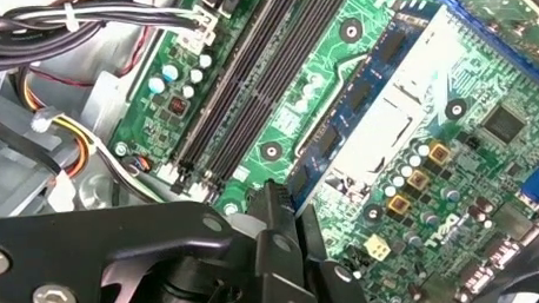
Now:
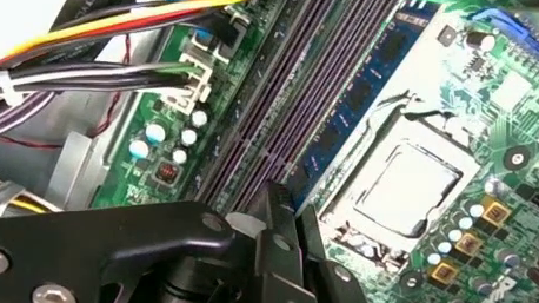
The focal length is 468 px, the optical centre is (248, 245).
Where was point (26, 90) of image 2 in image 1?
[83, 18]
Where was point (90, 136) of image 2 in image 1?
[117, 75]
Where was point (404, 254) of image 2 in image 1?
[366, 187]
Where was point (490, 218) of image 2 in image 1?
[435, 158]
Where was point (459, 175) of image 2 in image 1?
[409, 120]
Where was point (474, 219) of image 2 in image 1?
[422, 158]
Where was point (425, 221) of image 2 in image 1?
[383, 158]
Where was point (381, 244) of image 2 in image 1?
[348, 177]
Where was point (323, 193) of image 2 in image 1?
[300, 132]
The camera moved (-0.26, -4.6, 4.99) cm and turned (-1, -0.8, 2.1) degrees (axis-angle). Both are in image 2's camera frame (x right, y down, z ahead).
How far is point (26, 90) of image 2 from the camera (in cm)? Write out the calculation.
Same point in image 1: (83, 18)
Lens distortion: small
With the camera's turn undone = (83, 18) rotated by (1, 0.8, -2.1) degrees = (81, 15)
Parallax in y = 15 - 90 = -75 px
Pixels from centre = 15 - 245 = -230 px
Depth = (focal length × move down - pixels from centre × move ahead) / parallax = (468 × (-4.6) - (-230) × 4.99) / (-75) = (-2152.8 - (-1147.7)) / (-75) = -1005.1 / (-75) = 13.4 cm
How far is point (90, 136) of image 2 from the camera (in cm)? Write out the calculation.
Same point in image 1: (117, 75)
Lens distortion: small
With the camera's turn undone = (117, 75) rotated by (1, 0.8, -2.1) degrees = (117, 71)
Parallax in y = 71 - 136 = -65 px
Pixels from centre = 71 - 245 = -174 px
Depth = (focal length × move down - pixels from centre × move ahead) / parallax = (468 × (-4.6) - (-174) × 4.99) / (-65) = (-2152.8 - (-868.26)) / (-65) = -1284.54 / (-65) = 19.8 cm
